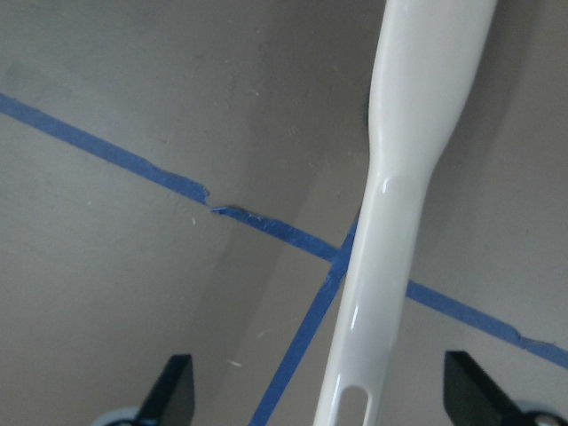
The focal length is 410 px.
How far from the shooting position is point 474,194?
0.690 feet

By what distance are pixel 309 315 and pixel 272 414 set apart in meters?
0.07

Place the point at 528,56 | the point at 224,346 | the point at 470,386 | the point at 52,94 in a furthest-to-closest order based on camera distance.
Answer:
the point at 224,346, the point at 52,94, the point at 528,56, the point at 470,386

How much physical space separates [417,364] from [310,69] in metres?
0.17

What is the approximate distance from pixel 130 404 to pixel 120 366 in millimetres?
28

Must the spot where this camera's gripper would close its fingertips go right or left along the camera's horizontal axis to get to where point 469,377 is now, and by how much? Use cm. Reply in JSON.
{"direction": "right", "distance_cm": 4.4}

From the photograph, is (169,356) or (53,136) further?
(169,356)

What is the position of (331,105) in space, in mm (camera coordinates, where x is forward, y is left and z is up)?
(207, -21, 53)

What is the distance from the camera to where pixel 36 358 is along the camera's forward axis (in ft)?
0.86

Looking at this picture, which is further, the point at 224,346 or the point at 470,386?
the point at 224,346

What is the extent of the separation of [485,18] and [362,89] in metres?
0.07

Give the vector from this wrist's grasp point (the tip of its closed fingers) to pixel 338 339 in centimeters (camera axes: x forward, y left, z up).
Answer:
(0.6, -0.9, 0.8)

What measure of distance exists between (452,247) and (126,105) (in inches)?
7.43

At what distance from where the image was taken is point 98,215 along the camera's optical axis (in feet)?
0.77

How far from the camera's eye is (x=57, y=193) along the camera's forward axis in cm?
23.4

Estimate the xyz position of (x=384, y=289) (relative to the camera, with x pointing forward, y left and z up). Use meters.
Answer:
(0.162, -0.038, -0.031)

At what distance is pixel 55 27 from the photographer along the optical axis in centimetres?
21.1

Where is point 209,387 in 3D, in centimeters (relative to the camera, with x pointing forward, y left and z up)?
(25.6, 5.0, -11.0)

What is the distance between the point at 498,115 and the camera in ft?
0.66

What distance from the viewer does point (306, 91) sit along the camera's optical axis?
207 millimetres

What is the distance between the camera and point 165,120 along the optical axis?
0.22 m

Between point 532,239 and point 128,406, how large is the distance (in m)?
0.26

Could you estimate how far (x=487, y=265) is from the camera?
0.22 m

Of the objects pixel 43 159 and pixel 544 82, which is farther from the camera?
pixel 43 159

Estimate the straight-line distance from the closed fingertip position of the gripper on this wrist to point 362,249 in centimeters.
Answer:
4.8

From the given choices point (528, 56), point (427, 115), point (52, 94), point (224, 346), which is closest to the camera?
point (427, 115)

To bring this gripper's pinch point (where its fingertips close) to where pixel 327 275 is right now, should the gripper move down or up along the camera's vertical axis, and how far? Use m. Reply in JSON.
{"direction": "up", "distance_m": 0.024}
